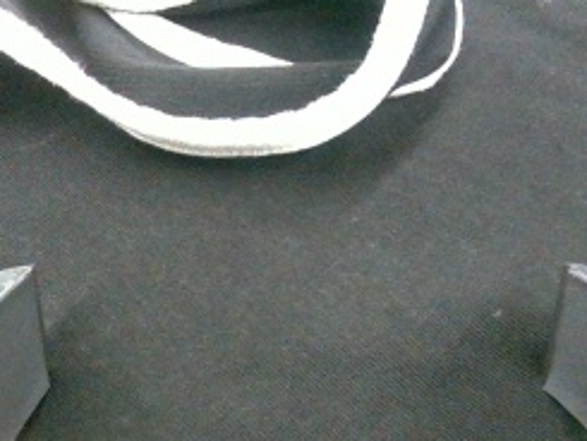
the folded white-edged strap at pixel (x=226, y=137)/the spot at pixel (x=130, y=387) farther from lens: The folded white-edged strap at pixel (x=226, y=137).
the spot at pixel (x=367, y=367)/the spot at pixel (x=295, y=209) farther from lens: The spot at pixel (x=295, y=209).
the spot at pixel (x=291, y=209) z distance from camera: 4.4 inches.
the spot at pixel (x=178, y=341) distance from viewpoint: 3.6 inches.
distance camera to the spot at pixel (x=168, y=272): 3.9 inches.
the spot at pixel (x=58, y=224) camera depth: 4.1 inches.
